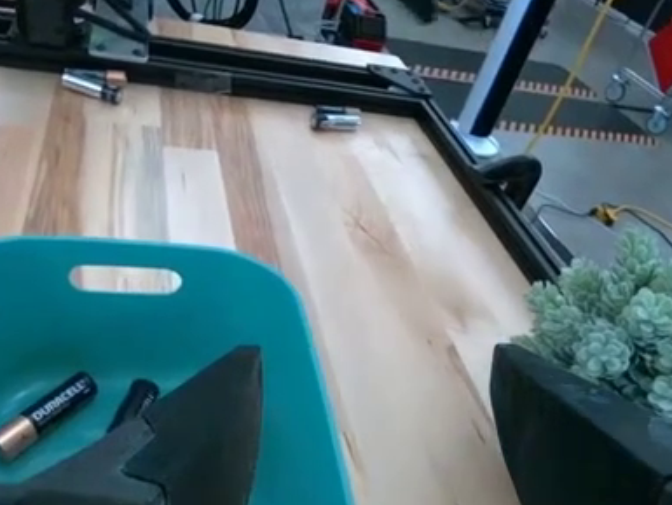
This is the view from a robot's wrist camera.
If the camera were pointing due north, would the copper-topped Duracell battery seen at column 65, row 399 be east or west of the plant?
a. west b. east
a
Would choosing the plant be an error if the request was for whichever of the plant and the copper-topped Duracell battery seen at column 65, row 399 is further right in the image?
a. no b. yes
a
